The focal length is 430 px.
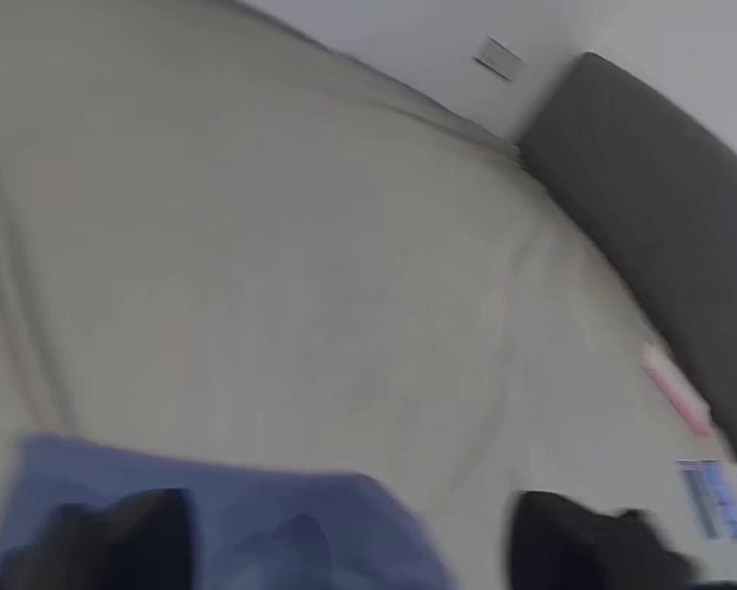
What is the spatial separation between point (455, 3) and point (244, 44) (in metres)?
0.731

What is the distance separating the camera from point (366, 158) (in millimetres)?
682

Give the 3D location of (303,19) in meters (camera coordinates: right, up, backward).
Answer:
(-0.188, 0.829, -1.102)

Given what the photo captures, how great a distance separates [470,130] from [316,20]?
0.606 m

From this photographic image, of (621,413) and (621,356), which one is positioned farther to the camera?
(621,356)

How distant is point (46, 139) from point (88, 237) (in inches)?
6.12

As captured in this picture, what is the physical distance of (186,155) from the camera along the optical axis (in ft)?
1.430

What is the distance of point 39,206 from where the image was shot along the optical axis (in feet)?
0.931

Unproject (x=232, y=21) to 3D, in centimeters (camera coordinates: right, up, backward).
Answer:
(-35.1, 72.3, -93.9)

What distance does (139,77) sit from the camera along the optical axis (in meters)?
0.509

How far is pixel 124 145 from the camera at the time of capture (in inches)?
15.47

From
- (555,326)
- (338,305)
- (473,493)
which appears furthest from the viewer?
(555,326)

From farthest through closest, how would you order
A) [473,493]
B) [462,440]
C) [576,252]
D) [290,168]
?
[576,252], [290,168], [462,440], [473,493]

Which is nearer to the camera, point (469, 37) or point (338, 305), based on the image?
point (338, 305)

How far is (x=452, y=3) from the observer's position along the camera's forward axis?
1.136m

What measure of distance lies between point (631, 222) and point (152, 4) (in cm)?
138.1

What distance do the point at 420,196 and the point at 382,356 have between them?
1.260ft

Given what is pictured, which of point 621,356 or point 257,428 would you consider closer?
point 257,428

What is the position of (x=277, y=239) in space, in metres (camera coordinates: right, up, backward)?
(-0.091, 0.056, -0.419)

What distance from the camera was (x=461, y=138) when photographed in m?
1.175

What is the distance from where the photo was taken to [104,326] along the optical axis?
0.256m

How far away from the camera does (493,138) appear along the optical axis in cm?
148.7

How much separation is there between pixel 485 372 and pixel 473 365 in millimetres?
15
